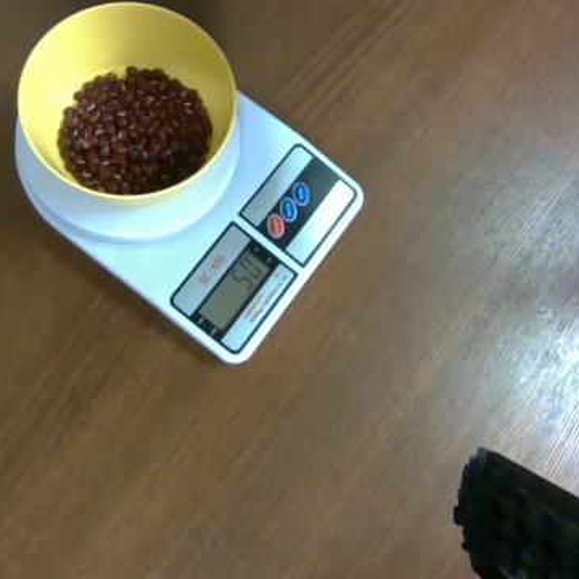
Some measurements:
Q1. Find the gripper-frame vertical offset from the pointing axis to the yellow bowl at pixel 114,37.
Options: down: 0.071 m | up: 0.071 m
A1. up: 0.071 m

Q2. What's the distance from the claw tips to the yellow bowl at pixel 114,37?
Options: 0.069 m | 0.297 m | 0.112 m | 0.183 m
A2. 0.297 m

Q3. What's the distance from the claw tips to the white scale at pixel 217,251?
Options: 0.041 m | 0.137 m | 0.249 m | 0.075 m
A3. 0.249 m

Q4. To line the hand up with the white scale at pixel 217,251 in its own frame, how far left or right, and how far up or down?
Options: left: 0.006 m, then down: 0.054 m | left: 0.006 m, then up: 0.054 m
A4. left: 0.006 m, then down: 0.054 m

